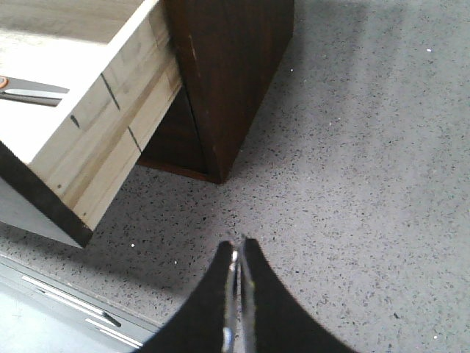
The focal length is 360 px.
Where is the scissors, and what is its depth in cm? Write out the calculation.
Pixel: (25, 91)
Edges: (31, 103), (34, 81)
Span in the image = √((34 - 31)² + (103 - 81)²) = 22 px
Physical span ≈ 1.6 cm
Distance from the camera = focal length · physical span / span in the image = 360 · 1.6 / 22 = 26.2 cm
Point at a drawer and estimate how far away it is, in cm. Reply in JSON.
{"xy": [69, 154], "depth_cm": 16.1}
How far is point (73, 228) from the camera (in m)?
0.172
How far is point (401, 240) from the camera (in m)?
0.285
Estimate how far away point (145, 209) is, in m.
0.329
